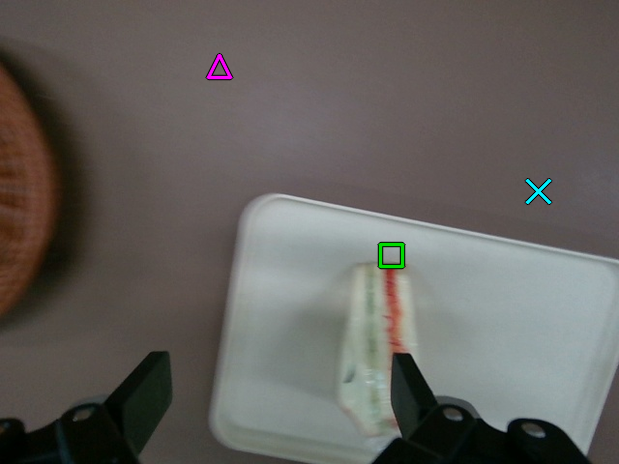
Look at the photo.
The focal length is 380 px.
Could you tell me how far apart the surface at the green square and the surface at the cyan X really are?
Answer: 14.6 cm.
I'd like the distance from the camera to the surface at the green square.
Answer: 35.6 cm.
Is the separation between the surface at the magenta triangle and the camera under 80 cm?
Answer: Yep.
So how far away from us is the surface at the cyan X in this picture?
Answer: 34.2 cm.
